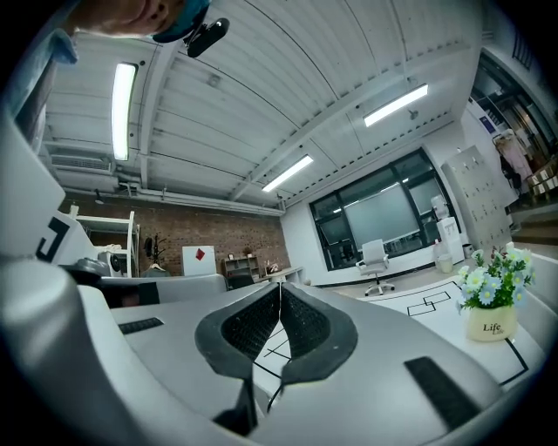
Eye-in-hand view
viewer distance to the spot at (279, 199) ... 3.2 m
range delta the spot at (192, 235) minus the spot at (325, 103) ... 1.0 m
distance between the spot at (279, 199) and the spot at (325, 103) ... 2.2 m
